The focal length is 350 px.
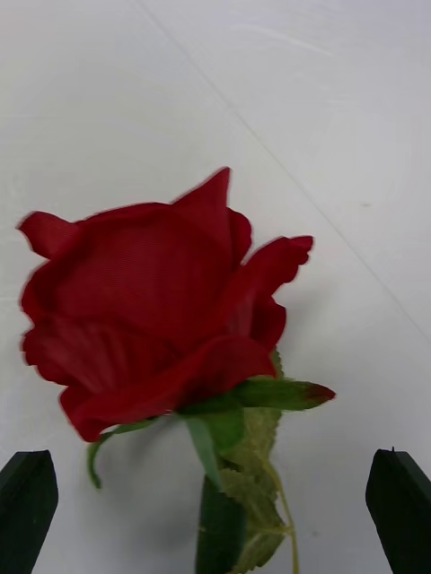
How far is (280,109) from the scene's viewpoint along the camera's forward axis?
0.17 m

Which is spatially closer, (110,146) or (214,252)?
(214,252)

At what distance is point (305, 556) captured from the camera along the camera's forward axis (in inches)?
5.59

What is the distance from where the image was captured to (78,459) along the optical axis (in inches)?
5.16

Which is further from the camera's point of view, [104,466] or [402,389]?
[402,389]

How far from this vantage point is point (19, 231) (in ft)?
0.46

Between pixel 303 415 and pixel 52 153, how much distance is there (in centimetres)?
15.3

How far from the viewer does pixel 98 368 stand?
8.9 cm

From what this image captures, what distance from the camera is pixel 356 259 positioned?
0.17 metres

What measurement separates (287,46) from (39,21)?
116 mm

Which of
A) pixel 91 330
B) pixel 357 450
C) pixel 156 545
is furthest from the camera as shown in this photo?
pixel 357 450

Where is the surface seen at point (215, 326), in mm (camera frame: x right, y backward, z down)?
(1, -82, 9)

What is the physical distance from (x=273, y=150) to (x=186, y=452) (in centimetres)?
13.9

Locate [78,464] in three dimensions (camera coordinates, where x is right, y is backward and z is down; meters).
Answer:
(-0.051, -0.131, 0.067)

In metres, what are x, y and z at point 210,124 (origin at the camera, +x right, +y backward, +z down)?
(-0.001, -0.161, -0.075)

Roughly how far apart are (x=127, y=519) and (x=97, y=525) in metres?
0.01

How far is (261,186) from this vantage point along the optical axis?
0.530 feet

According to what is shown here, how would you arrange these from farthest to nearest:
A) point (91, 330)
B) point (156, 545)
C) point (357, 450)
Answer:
1. point (357, 450)
2. point (156, 545)
3. point (91, 330)

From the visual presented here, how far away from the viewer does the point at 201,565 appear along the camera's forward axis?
0.333ft

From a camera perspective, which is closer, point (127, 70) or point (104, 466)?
point (104, 466)

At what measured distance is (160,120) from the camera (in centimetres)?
15.7

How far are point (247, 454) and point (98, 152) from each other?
135mm

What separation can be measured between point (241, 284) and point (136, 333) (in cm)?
2.8
